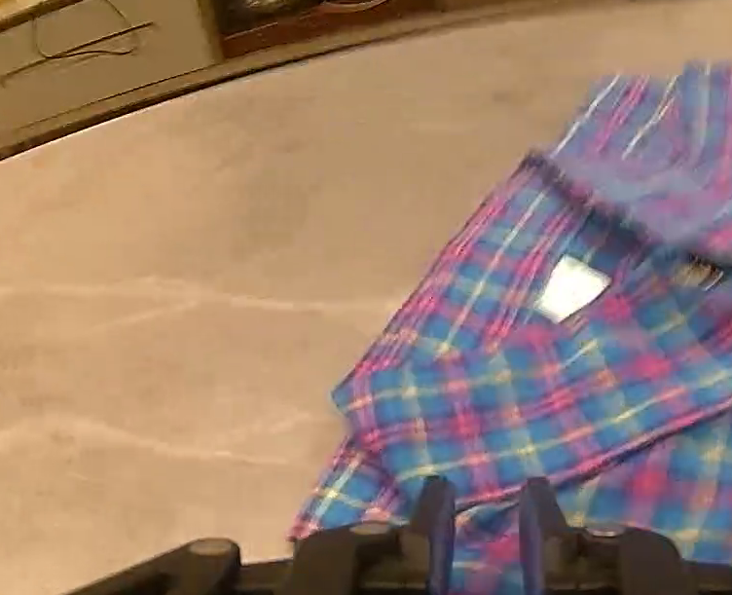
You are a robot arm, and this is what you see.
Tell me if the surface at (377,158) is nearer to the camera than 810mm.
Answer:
yes
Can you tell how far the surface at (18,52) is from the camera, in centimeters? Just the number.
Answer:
125.4
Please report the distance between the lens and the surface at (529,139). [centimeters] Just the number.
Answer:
33.9
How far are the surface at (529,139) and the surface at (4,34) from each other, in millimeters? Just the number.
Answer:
1276
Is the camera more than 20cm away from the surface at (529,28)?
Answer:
yes
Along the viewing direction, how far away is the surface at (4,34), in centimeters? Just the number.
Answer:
123.0
